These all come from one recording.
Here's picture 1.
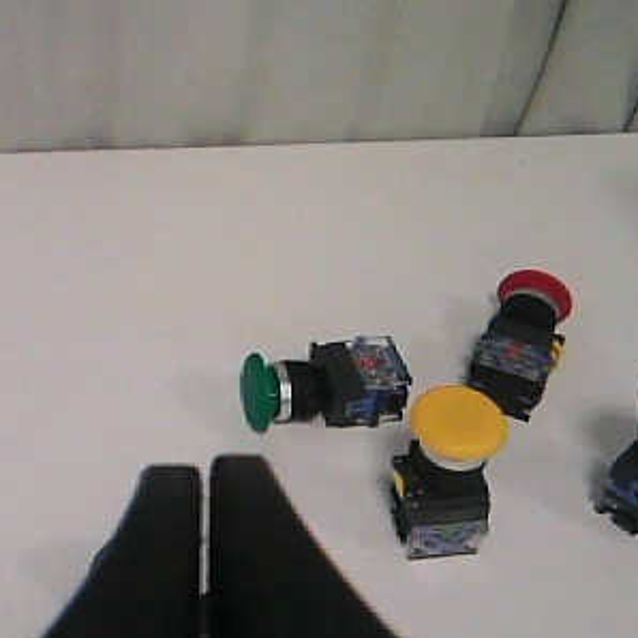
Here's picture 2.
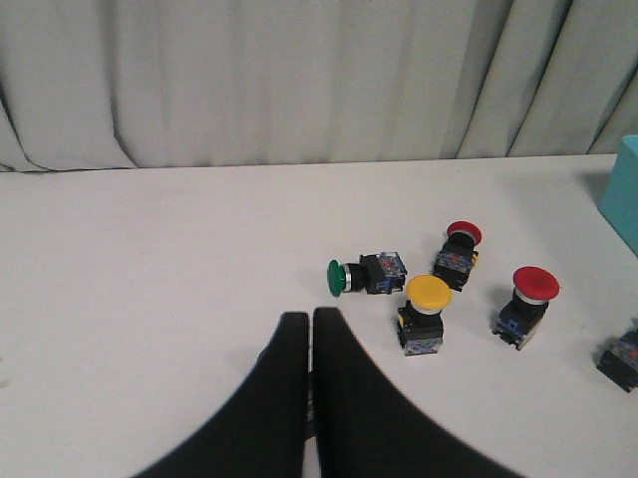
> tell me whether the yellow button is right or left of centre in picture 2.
Right.
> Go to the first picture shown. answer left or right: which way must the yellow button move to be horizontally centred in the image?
Left.
